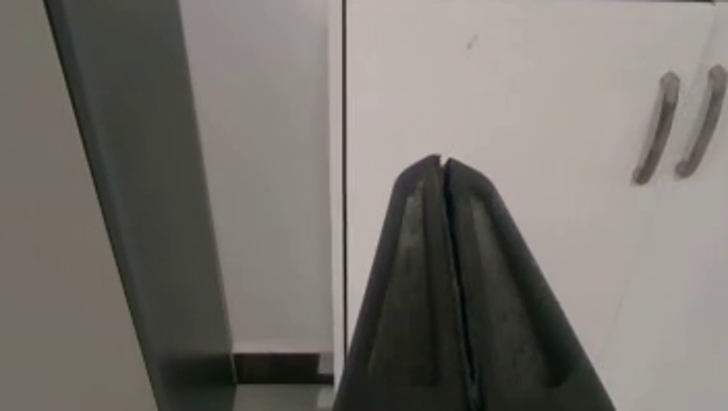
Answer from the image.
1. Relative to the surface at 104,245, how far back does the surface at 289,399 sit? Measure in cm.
48
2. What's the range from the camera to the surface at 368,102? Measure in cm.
50
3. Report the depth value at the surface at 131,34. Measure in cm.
61
